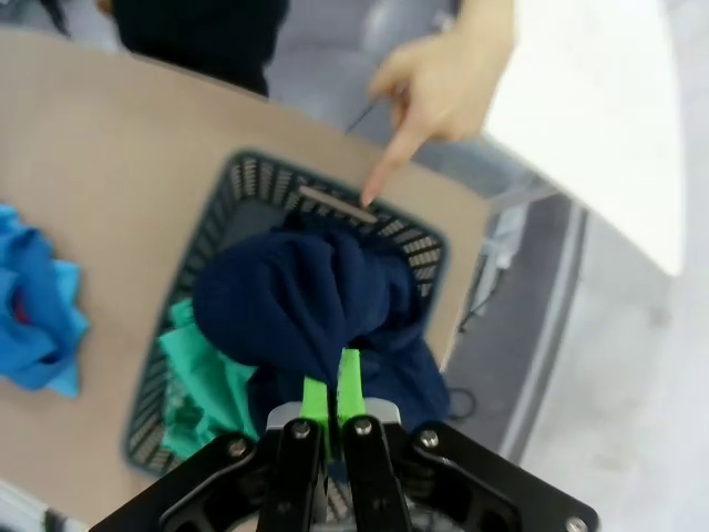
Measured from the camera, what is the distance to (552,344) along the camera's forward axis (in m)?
1.589

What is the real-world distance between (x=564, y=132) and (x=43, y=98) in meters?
0.798

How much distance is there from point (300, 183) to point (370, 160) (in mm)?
153

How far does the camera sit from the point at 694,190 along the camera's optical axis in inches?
42.99

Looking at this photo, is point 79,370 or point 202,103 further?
point 202,103

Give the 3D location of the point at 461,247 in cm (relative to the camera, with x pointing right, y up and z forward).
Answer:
(14.1, 3.8, 51.6)

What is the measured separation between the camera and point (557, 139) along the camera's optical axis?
587mm

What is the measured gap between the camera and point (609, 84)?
65.1cm

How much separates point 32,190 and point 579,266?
1891 mm

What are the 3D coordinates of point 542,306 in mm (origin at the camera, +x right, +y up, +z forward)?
(821, -130, 1629)

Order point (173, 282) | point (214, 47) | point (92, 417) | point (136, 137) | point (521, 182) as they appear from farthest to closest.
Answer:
point (521, 182)
point (214, 47)
point (136, 137)
point (92, 417)
point (173, 282)

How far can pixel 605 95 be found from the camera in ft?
2.102

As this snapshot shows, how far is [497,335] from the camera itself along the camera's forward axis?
5.107 feet

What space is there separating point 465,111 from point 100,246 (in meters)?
0.404

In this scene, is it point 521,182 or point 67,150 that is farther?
point 521,182

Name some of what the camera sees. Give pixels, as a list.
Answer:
- dark navy shirt [305,305]

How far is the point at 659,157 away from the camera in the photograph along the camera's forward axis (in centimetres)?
67.8

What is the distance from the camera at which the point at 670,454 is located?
2.821 feet
